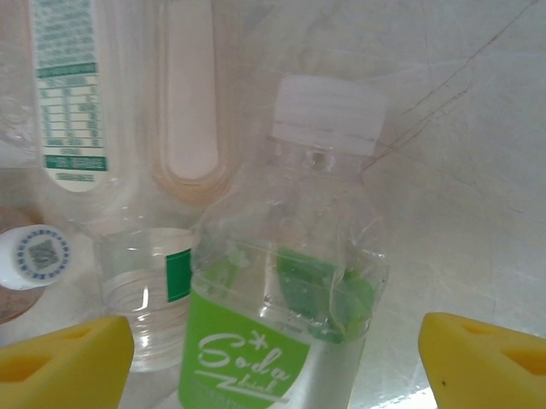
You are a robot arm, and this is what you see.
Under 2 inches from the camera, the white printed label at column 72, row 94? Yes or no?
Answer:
No
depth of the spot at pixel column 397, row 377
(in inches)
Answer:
5.3 inches
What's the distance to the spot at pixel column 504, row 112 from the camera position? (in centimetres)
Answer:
10.8 centimetres
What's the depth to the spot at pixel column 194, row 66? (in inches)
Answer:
5.6 inches
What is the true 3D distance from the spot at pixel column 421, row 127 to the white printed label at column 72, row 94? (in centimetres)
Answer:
11.5 centimetres
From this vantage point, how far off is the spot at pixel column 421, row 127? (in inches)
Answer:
4.6 inches
